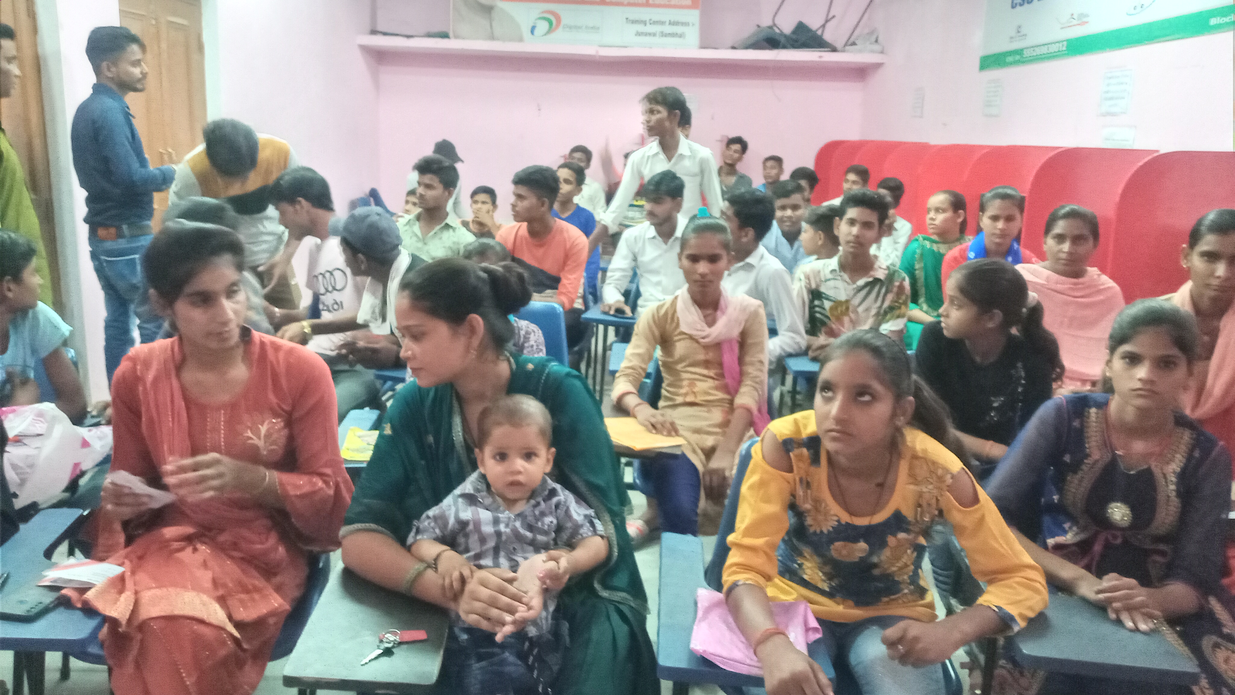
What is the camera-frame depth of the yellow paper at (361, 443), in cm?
208.2
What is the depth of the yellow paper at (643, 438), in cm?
232.0
